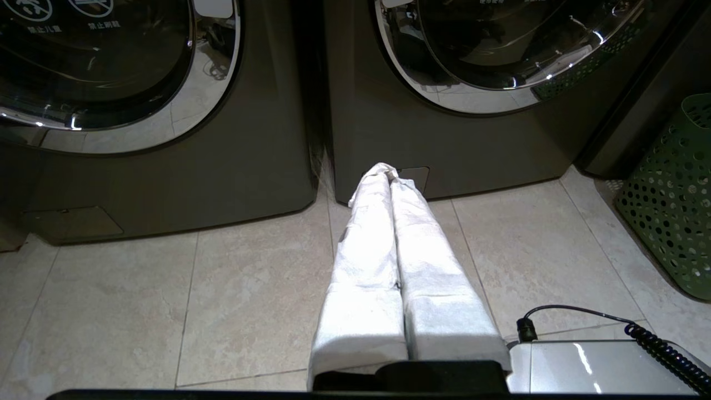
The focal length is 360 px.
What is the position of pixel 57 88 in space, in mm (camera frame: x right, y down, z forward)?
(-486, -192, 588)

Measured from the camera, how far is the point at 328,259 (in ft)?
3.027

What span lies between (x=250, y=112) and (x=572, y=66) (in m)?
0.645

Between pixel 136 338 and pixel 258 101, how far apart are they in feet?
1.979

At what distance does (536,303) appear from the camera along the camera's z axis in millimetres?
848

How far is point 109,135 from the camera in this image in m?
0.655

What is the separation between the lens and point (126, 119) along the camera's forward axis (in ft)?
2.105

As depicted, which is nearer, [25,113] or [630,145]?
[25,113]

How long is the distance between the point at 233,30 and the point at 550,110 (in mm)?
697

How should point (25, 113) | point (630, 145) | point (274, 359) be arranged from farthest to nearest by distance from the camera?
point (630, 145)
point (274, 359)
point (25, 113)

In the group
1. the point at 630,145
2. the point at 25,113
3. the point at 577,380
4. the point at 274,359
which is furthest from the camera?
the point at 630,145

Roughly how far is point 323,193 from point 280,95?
409mm

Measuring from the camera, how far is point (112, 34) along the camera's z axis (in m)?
0.537

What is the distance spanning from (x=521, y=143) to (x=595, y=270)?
36.8 cm

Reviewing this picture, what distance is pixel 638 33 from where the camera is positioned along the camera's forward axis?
70.0 centimetres

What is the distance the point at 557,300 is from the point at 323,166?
0.720 m

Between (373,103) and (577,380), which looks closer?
(577,380)

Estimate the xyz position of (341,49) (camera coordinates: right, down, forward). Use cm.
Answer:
(-2.3, -27.5, 63.6)

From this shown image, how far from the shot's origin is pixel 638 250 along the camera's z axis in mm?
930

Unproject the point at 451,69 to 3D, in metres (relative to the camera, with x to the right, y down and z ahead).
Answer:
(0.184, -0.258, 0.680)

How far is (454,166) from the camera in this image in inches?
36.25

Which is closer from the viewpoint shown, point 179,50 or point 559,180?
point 179,50

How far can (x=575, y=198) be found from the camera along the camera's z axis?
1.041 metres
